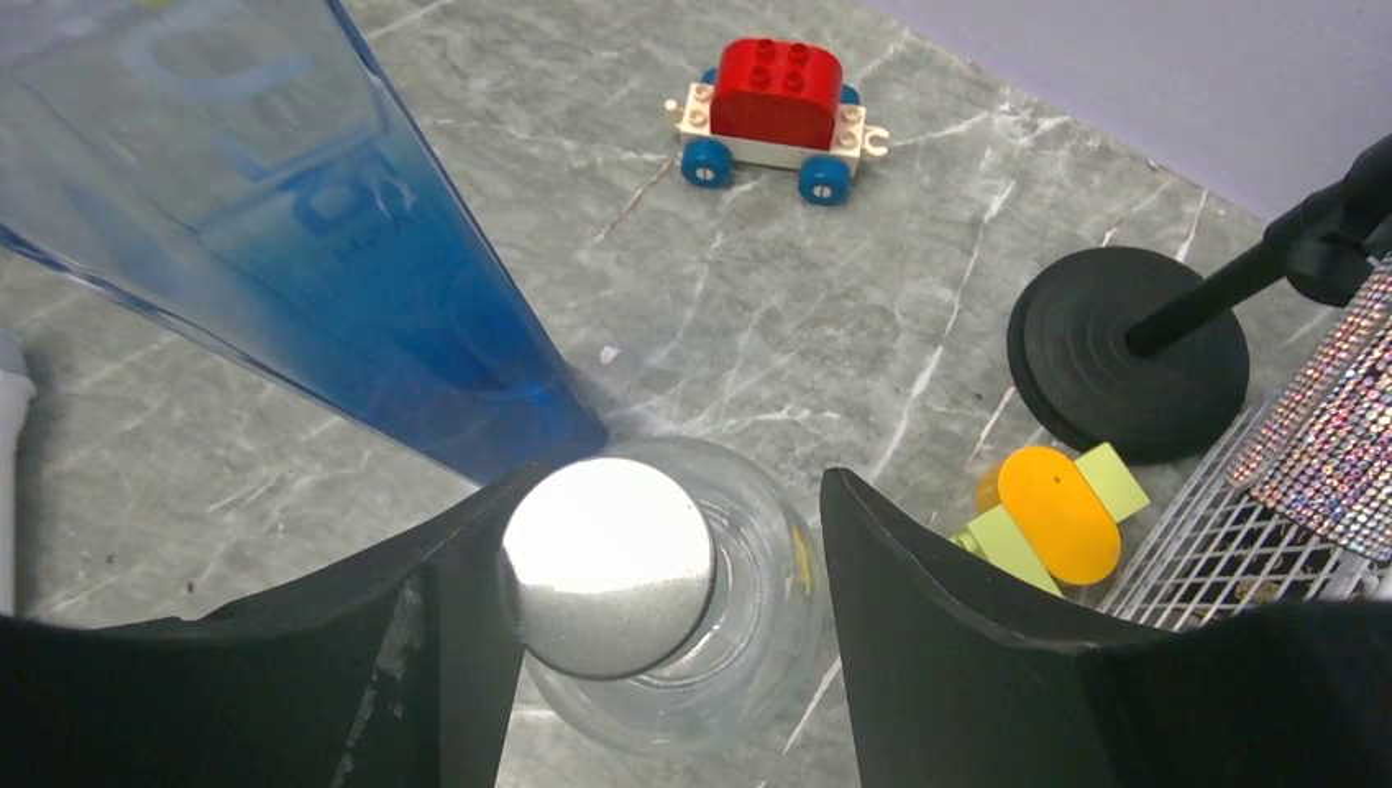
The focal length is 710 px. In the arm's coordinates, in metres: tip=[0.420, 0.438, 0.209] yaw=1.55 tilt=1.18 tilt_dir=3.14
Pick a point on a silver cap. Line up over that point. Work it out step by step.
Silver cap: at (608, 565)
Spot straight below the gripper: (709, 557)
Error right in the image ≈ -0.008 m
Error up in the image ≈ -0.020 m
Image right, in the arm's axes = (cos(yaw), sin(yaw)) = (cos(1.55), sin(1.55)) = (0.021, 1.000)
Image up, in the arm's axes = (-sin(yaw), cos(yaw)) = (-1.000, 0.021)
Move = error right × image right + error up × image up = -0.008 × (0.021, 1.000) + (-0.020) × (-1.000, 0.021) = (0.020, -0.008) m
New position = tip + move = (0.420, 0.438) + (0.020, -0.008) = (0.440, 0.430) m
Distance to move = √(0.020² + (-0.008)²) = 0.022 m
Lined up before moving (within 0.02 m)? 0.022 ≥ 0.02, so no
